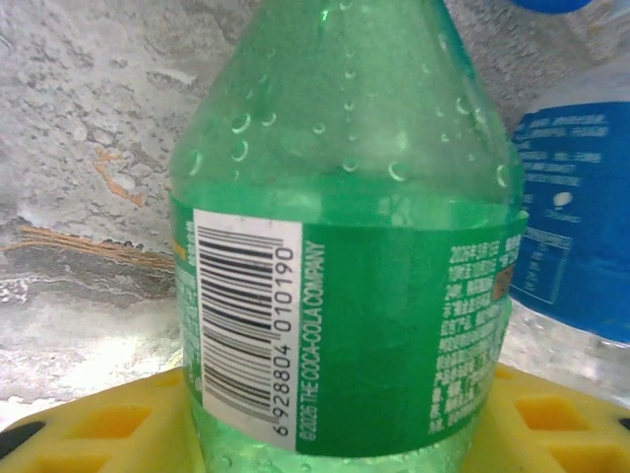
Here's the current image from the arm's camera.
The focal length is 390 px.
### Pick the nearer of the blue-labelled bottle seen at (576, 227) and the green bottle seen at (345, 246). Format: JSON
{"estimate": "green bottle"}

### Pick the nearer of the surface at (533, 247) and the surface at (154, 427). Format: JSON
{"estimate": "surface at (154, 427)"}

### Pick the nearer of the surface at (248, 71) and the surface at (550, 161). Format: JSON
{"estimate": "surface at (248, 71)"}

### Pick the nearer of the surface at (189, 173) and the surface at (38, 297). Format: JSON
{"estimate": "surface at (189, 173)"}

### Tell me how far into the scene the surface at (163, 382) sits, measured from the camera. Measure in millimeters. Format: JSON
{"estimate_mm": 78}

### Taking depth into account, what's the distance between the blue-labelled bottle seen at (576, 227) and the green bottle seen at (345, 246)? Measure in millimeters. Format: JSON
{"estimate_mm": 57}

